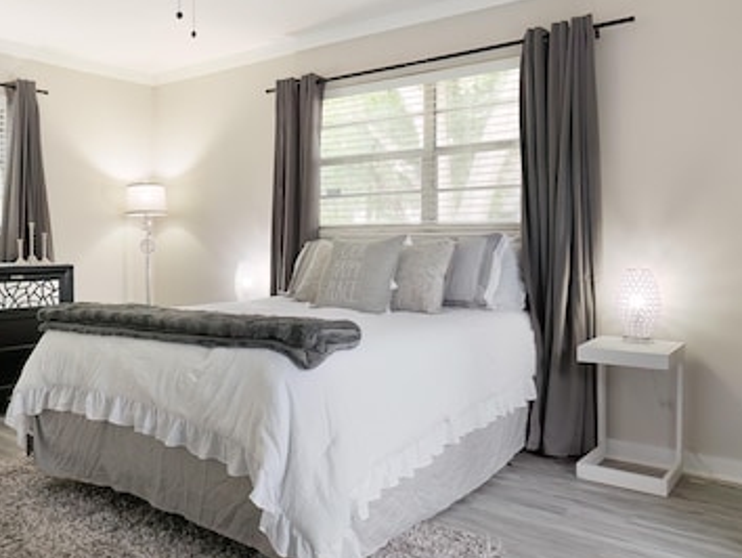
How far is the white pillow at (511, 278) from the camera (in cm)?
354.7
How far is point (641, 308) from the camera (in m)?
3.186
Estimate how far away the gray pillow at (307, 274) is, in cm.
396.5
